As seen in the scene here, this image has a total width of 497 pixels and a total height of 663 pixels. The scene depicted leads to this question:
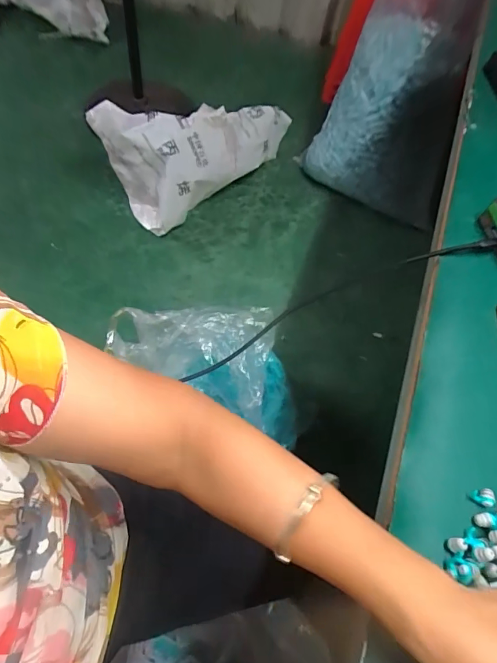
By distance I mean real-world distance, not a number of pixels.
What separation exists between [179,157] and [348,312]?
27.16 inches

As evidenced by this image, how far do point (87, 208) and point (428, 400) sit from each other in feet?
4.658

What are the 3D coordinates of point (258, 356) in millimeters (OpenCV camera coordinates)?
(17, 48, 769)

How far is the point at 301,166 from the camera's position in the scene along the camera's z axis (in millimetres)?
1518

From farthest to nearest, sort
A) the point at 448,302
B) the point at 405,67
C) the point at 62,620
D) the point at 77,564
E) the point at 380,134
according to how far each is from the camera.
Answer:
the point at 380,134
the point at 405,67
the point at 448,302
the point at 77,564
the point at 62,620

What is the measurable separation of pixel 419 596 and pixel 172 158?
1242 mm

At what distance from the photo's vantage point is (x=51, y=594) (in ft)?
0.915

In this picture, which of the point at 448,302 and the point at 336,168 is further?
the point at 336,168

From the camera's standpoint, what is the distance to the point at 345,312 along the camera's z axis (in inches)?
52.27

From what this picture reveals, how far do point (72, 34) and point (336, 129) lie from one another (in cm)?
132.2

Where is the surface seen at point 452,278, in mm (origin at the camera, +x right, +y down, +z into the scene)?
(218, -56, 469)

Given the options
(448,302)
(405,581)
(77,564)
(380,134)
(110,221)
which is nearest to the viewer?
(405,581)

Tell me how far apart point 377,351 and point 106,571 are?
1059mm

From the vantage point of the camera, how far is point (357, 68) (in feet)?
4.007

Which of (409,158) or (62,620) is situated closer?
(62,620)

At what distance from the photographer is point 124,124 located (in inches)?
47.51

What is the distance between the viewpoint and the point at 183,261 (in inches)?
53.67

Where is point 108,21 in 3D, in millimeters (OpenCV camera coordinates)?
(-666, -1450, 2017)

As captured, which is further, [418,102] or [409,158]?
[409,158]

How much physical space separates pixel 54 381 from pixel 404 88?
4.208 ft

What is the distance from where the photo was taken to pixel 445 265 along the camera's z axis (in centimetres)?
47.6

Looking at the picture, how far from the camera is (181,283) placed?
52.63 inches

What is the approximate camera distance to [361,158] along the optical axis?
1.357 meters
